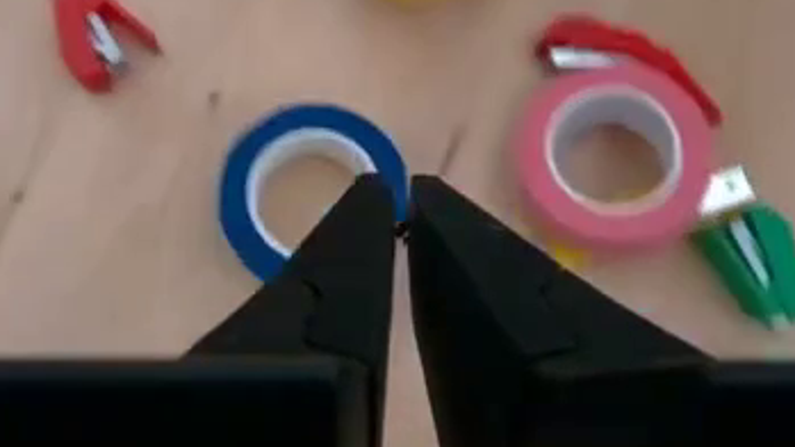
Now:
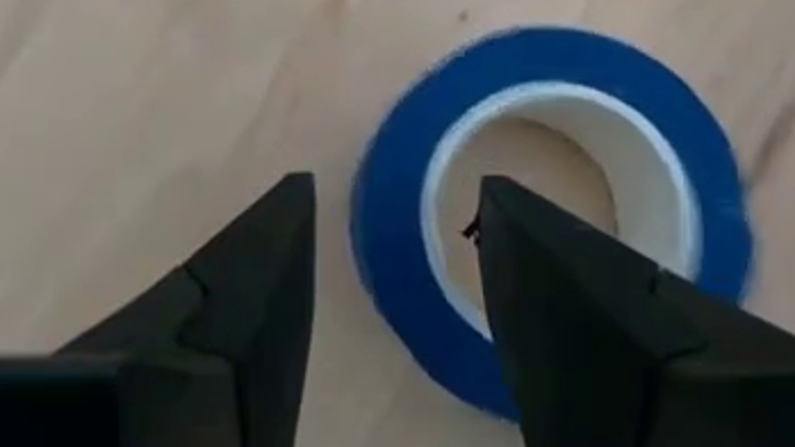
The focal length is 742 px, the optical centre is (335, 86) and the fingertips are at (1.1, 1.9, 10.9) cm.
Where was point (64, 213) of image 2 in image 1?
[78, 241]
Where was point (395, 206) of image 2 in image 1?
[236, 202]
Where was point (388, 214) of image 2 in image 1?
[233, 207]
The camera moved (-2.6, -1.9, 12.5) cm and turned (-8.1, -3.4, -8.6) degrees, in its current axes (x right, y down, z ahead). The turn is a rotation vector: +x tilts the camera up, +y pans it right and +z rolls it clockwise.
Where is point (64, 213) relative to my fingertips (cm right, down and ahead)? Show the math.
In image 1: (78, 241)
Lens distortion: small
Without the rotation = (78, 241) rotated by (8.1, 3.4, 8.6) degrees = (118, 97)
Parallax in y = 97 - 213 = -116 px
Pixels from centre = 97 - 86 = 11 px
Depth = (focal length * move down - pixels from centre * move ahead) / parallax = (742 * (-1.9) - 11 * 12.5) / (-116) = (-1409.8 - 137.5) / (-116) = -1547.3 / (-116) = 13.3 cm
Right of the camera = (x - centre x) * depth / focal length = (64 - 335) * 13.3 / 742 = -4.9 cm
Down from the camera = (y - centre y) * depth / focal length = (213 - 86) * 13.3 / 742 = 2.3 cm
Offset = (right, down, depth) - fingertips = (-4.9, 2.3, 13.3) - (1.1, 1.9, 10.9) = (-6.0, 0.4, 2.4) cm
Between the fingers? no
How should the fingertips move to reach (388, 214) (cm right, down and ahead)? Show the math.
In image 1: (233, 207)
Lens distortion: small
Without the rotation = (233, 207) rotated by (8.1, 3.4, 8.6) degrees = (270, 88)
Parallax in y = 88 - 214 = -126 px
Pixels from centre = 88 - 86 = 2 px
Depth = (focal length * move down - pixels from centre * move ahead) / parallax = (742 * (-1.9) - 2 * 12.5) / (-126) = (-1409.8 - 25) / (-126) = -1434.8 / (-126) = 11.4 cm
Right of the camera = (x - centre x) * depth / focal length = (388 - 335) * 11.4 / 742 = 0.8 cm
Down from the camera = (y - centre y) * depth / focal length = (214 - 86) * 11.4 / 742 = 2.0 cm
Offset = (right, down, depth) - fingertips = (0.8, 2.0, 11.4) - (1.1, 1.9, 10.9) = (-0.3, 0.1, 0.5) cm
Between the fingers? yes
